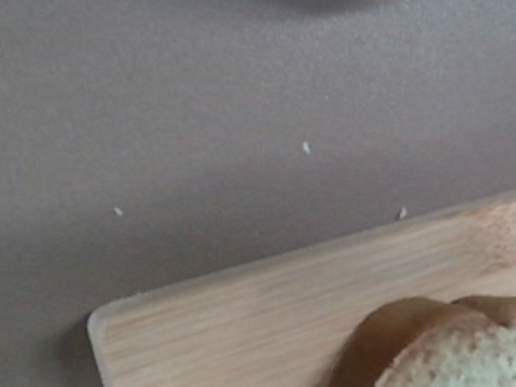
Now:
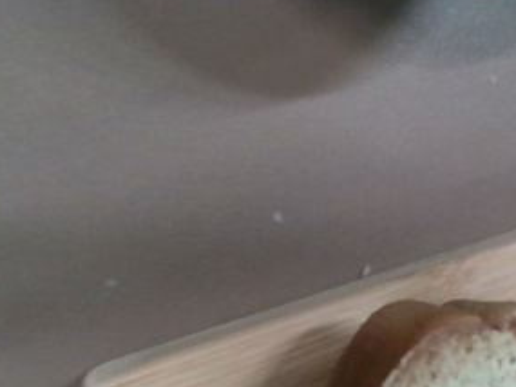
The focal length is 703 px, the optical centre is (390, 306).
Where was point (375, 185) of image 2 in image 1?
[414, 117]
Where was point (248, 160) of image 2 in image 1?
[275, 80]
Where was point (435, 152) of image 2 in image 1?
[479, 84]
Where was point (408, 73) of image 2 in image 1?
out of view
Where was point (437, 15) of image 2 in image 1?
out of view
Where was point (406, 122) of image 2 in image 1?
[448, 48]
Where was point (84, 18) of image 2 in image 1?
out of view
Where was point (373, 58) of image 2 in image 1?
out of view
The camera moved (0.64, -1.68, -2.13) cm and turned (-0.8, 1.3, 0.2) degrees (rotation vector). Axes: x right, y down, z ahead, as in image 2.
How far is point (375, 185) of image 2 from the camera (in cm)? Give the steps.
In image 1: (414, 117)
Lens distortion: small
Without the rotation = (414, 117) rotated by (0.8, -1.3, -0.2) degrees = (397, 106)
Shift in y = 106 - 185 = -79 px
Pixels from centre = 106 - 306 = -200 px
Depth = (focal length × move down - pixels from centre × move ahead) / shift = (703 × (-1.68) - (-200) × (-2.13)) / (-79) = (-1181.04 - 426) / (-79) = -1607.04 / (-79) = 20.3 cm
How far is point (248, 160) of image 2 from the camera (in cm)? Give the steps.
In image 1: (275, 80)
Lens distortion: small
Without the rotation = (275, 80) rotated by (0.8, -1.3, -0.2) degrees = (257, 69)
Shift in y = 69 - 160 = -91 px
Pixels from centre = 69 - 306 = -237 px
Depth = (focal length × move down - pixels from centre × move ahead) / shift = (703 × (-1.68) - (-237) × (-2.13)) / (-91) = (-1181.04 - 504.81) / (-91) = -1685.85 / (-91) = 18.5 cm
